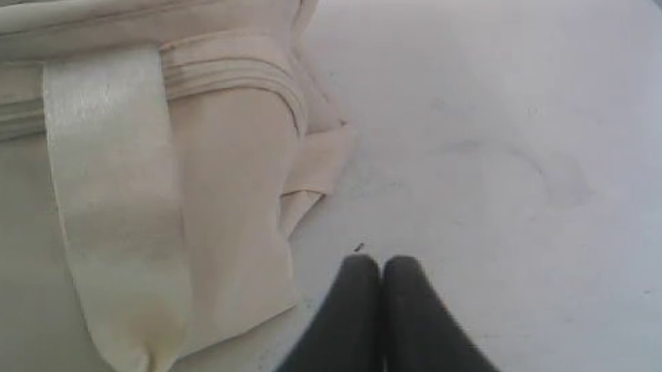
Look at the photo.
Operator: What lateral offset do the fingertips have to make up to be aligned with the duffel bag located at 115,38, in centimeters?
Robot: Left 9.3 cm.
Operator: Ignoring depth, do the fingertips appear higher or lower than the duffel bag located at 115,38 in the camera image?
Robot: Lower.
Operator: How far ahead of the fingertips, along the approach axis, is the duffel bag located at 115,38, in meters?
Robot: 0.143 m.
